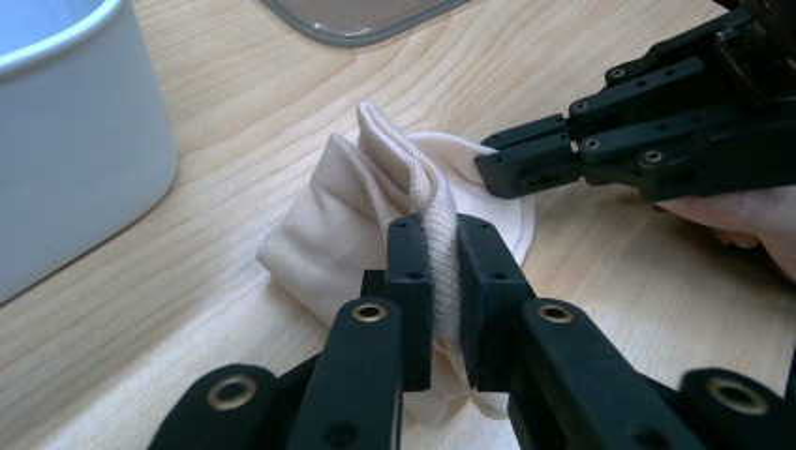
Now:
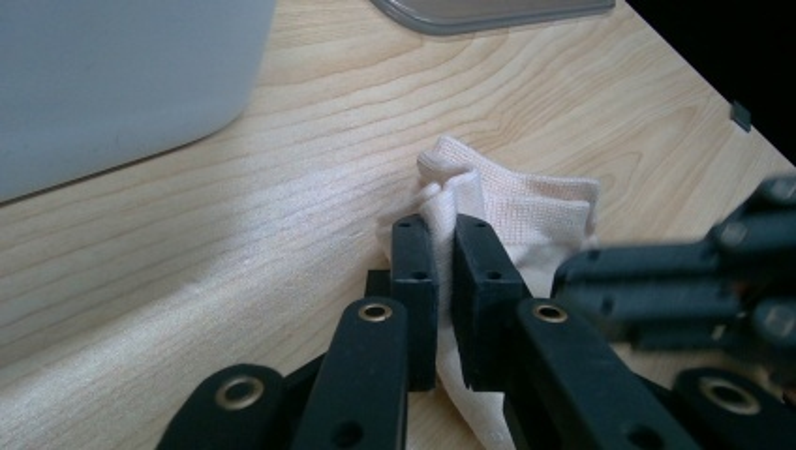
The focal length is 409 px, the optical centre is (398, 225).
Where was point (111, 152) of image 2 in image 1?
[54, 256]
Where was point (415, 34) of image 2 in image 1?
[346, 51]
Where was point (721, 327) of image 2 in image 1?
moved
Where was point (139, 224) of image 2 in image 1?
[94, 308]
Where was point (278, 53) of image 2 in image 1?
[207, 113]
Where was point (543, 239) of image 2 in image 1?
hidden
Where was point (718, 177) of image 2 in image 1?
hidden
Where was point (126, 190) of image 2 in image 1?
[80, 280]
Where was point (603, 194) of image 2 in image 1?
hidden
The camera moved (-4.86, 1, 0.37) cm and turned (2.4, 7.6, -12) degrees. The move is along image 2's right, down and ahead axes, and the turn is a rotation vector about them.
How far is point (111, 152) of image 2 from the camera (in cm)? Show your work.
In image 1: (54, 256)
Lens distortion: small
With the camera's turn undone = (54, 256) rotated by (-2.4, -7.6, 12) degrees = (-51, 190)
Parallax in x = -51 - 111 = -162 px
Pixels from centre = -51 - 398 = -449 px
Depth = (focal length · move right - pixels from centre · move ahead) / parallax = (409 · (-4.86) - (-449) · 0.37) / (-162) = (-1987.74 - (-166.13)) / (-162) = -1821.61 / (-162) = 11.2 cm
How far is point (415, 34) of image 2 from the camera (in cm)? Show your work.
In image 1: (346, 51)
Lens distortion: small
With the camera's turn undone = (346, 51) rotated by (-2.4, -7.6, 12) degrees = (328, 55)
Parallax in x = 328 - 415 = -87 px
Pixels from centre = 328 - 398 = -70 px
Depth = (focal length · move right - pixels from centre · move ahead) / parallax = (409 · (-4.86) - (-70) · 0.37) / (-87) = (-1987.74 - (-25.9)) / (-87) = -1961.84 / (-87) = 22.5 cm
